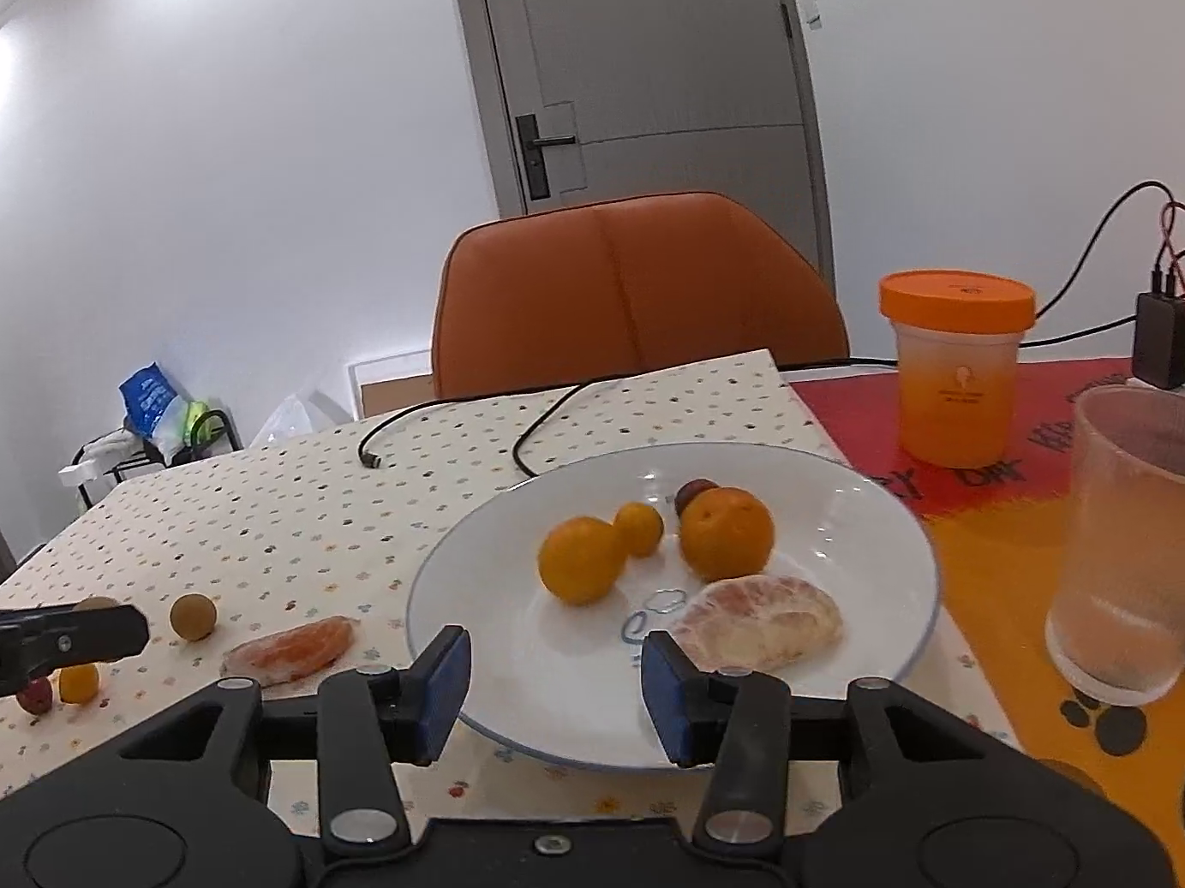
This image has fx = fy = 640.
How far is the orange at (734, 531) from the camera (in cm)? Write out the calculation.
Actual size ≈ 4.1 cm
Opposite edges: (679, 540), (773, 525)
Apparent size = √((773 − 679)² + (540 − 525)²) = 95 px
Distance = focal length × actual size ÷ apparent size = 640 × 4.1 ÷ 95 = 27.6 cm
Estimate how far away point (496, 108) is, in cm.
146.4
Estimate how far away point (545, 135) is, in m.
1.494
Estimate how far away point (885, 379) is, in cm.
47.2
